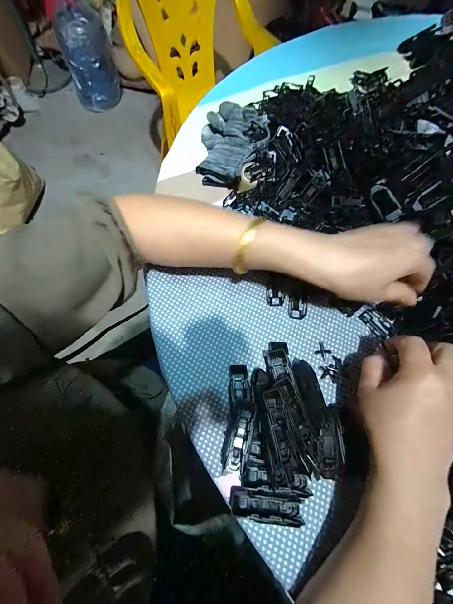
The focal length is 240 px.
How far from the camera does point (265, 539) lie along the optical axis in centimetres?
21.3

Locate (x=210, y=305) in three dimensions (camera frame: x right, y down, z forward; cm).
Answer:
(-2.1, 0.6, 29.9)

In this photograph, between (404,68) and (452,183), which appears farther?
(404,68)

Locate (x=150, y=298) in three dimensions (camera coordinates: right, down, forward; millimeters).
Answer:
(-98, -3, 300)

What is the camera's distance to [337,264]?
217mm

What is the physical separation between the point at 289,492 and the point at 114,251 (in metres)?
0.274

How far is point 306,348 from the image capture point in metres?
0.289

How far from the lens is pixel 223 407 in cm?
25.4

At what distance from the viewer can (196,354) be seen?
274 millimetres

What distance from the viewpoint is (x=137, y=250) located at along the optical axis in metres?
0.250

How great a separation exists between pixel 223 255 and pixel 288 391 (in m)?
0.151

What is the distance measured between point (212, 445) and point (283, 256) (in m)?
0.200

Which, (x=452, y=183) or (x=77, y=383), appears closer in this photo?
(x=77, y=383)

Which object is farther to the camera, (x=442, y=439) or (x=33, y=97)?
(x=33, y=97)

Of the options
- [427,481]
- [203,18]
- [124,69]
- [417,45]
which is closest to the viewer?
[427,481]

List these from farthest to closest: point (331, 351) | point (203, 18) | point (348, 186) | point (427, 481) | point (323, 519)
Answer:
point (203, 18), point (348, 186), point (331, 351), point (323, 519), point (427, 481)

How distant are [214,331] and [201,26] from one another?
1.434m

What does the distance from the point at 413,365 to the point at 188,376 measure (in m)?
0.205

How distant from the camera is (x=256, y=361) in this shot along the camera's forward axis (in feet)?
0.910

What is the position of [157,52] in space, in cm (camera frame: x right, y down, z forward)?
(-30.8, -107.5, 109.9)

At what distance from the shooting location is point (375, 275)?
0.214 metres

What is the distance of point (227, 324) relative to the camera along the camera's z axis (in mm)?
291

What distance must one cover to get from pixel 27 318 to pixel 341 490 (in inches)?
12.76
